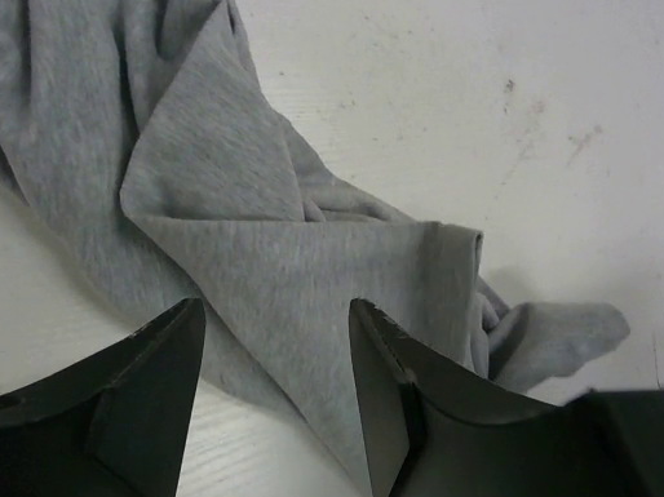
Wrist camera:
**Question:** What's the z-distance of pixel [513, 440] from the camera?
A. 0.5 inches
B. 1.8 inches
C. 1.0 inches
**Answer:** B

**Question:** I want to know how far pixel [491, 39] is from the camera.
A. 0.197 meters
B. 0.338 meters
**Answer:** B

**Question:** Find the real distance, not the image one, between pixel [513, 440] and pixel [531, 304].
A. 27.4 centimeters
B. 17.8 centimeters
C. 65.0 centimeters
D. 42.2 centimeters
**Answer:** A

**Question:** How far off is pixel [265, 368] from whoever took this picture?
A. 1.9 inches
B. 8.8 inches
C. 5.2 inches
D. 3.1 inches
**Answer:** B

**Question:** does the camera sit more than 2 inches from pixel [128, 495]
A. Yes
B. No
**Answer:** A

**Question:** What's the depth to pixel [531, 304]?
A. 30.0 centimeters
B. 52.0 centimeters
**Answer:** A

